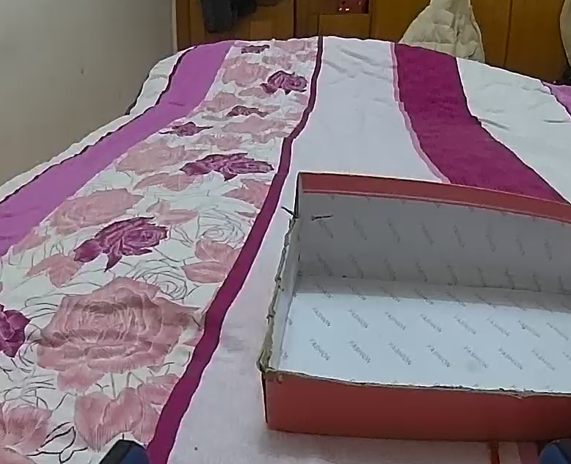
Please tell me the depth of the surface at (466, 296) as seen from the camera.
The camera is separated from the surface at (466, 296) by 13.2 in.

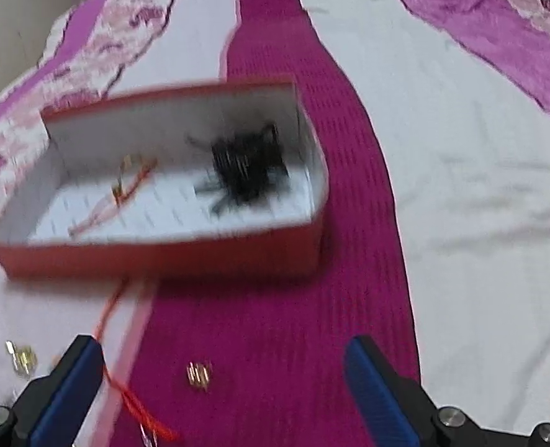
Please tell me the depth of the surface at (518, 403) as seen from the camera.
The camera is separated from the surface at (518, 403) by 6.8 in.

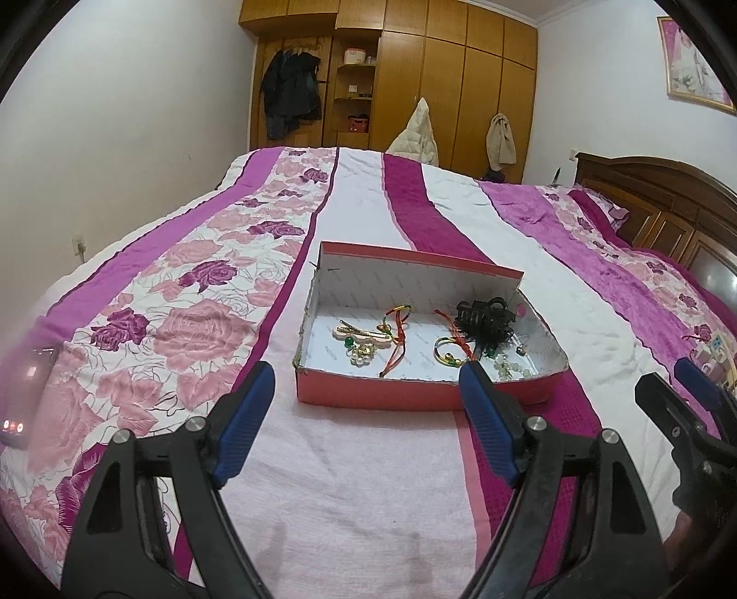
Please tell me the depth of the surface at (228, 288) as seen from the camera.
The camera is separated from the surface at (228, 288) by 13.8 in.

